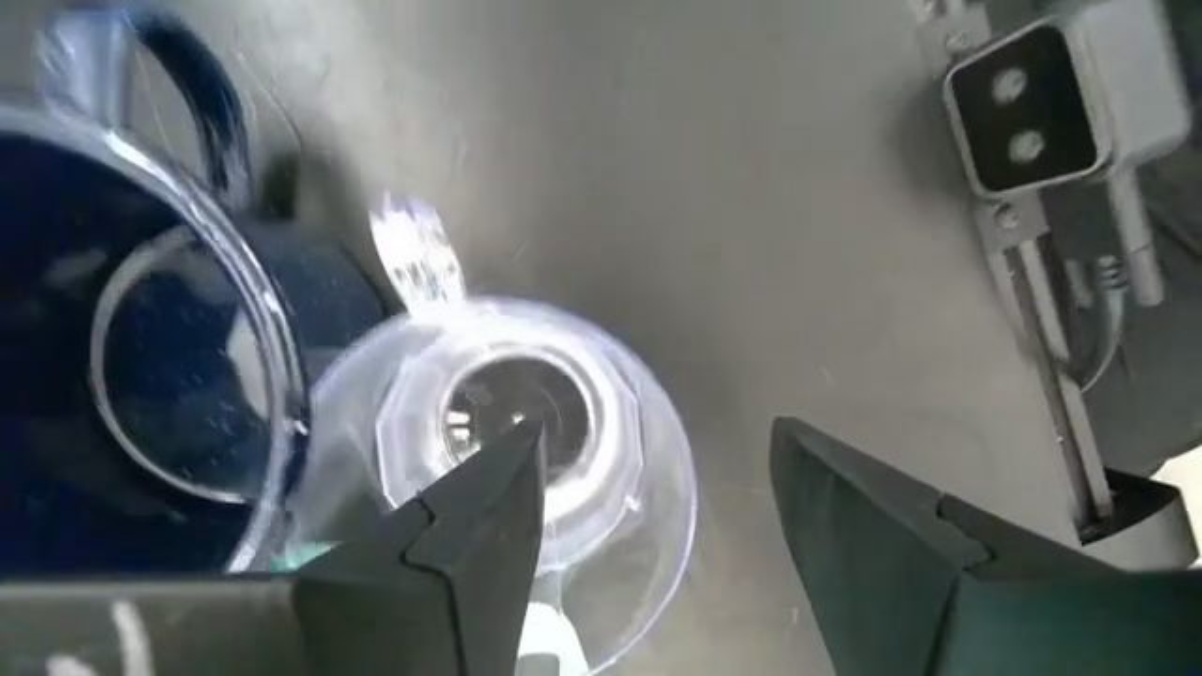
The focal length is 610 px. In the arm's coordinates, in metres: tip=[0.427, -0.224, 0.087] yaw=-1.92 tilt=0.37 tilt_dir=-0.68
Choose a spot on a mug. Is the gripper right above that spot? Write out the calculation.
Mug: at (143, 288)
Spot straight below the gripper: (604, 402)
Gap right in the picture ≈ -0.137 m
Gap up in the picture ≈ 0.036 m
Picture right, in the arm's axes = (cos(yaw), sin(yaw)) = (cos(-1.92), sin(-1.92)) = (-0.342, -0.940)
Picture up, in the arm's axes = (-sin(yaw), cos(yaw)) = (0.940, -0.342)
Move = gap right × picture right + gap up × picture up = -0.137 × (-0.342, -0.940) + 0.036 × (0.940, -0.342) = (0.081, 0.116) m
Goal = tip + move = (0.427, -0.224) + (0.081, 0.116) = (0.508, -0.108) m
Distance to move = √(0.081² + 0.116²) = 0.141 m
Lined up (within 0.02 m)? 0.141 ≥ 0.02, so no
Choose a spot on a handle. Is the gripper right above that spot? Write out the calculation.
Handle: at (89, 36)
Spot straight below the gripper: (604, 402)
Gap right in the picture ≈ -0.109 m
Gap up in the picture ≈ 0.080 m
Picture right, in the arm's axes = (cos(yaw), sin(yaw)) = (cos(-1.92), sin(-1.92)) = (-0.342, -0.940)
Picture up, in the arm's axes = (-sin(yaw), cos(yaw)) = (0.940, -0.342)
Move = gap right × picture right + gap up × picture up = -0.109 × (-0.342, -0.940) + 0.080 × (0.940, -0.342) = (0.112, 0.075) m
Goal = tip + move = (0.427, -0.224) + (0.112, 0.075) = (0.539, -0.149) m
Distance to move = √(0.112² + 0.075²) = 0.135 m
Lined up (within 0.02 m)? 0.135 ≥ 0.02, so no
